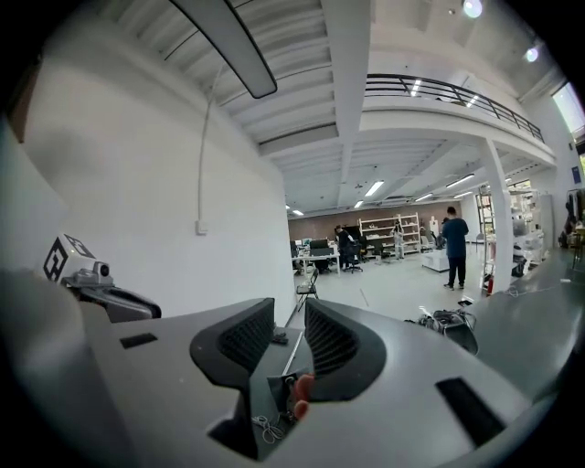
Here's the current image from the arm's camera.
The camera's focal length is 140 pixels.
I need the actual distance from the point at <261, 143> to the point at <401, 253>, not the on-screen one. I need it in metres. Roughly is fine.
6.6
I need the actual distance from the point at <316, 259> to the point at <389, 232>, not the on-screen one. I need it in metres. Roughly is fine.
3.5
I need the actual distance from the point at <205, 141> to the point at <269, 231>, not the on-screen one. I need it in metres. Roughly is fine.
1.3
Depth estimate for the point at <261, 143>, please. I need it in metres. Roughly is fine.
1.9
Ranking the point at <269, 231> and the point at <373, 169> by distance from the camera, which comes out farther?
point at <373, 169>
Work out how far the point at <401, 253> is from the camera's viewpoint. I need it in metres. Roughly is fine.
5.1
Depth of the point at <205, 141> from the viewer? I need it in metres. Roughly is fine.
0.9
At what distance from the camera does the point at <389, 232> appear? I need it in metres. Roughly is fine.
5.2
